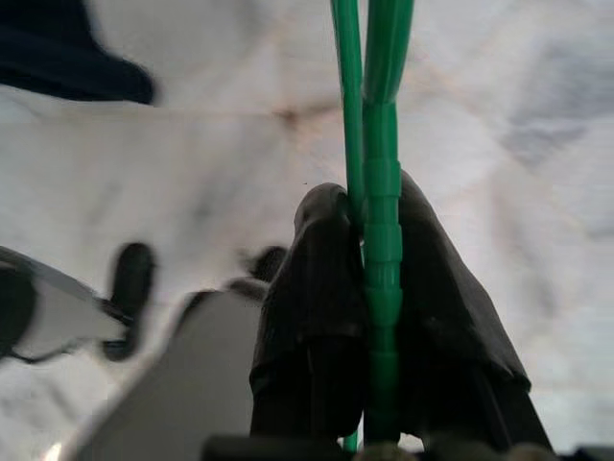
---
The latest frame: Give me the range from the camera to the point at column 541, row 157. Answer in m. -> The depth of the point at column 541, row 157 is 0.623 m.
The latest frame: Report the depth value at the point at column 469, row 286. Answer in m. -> The distance between the camera and the point at column 469, row 286 comes out to 0.060 m.
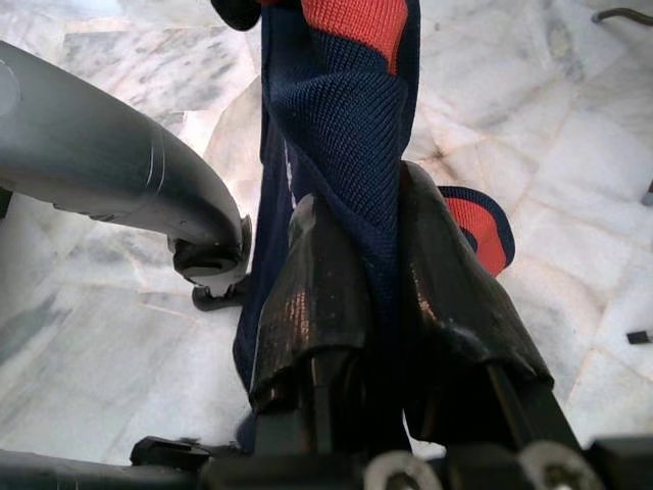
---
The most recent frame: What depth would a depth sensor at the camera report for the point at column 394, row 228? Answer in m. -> The point at column 394, row 228 lies at roughly 0.063 m from the camera.
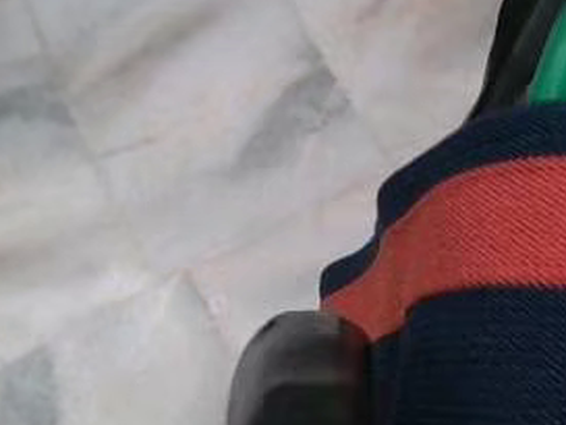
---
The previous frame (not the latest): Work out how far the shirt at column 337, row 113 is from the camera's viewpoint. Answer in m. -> Seen from the camera, the shirt at column 337, row 113 lies at a depth of 0.066 m.
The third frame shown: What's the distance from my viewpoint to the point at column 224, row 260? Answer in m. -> The point at column 224, row 260 has a depth from the camera of 0.979 m.
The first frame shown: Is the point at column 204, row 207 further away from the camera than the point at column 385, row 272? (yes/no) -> yes
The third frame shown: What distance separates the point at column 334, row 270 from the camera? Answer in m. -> From where the picture was taken, the point at column 334, row 270 is about 0.111 m away.
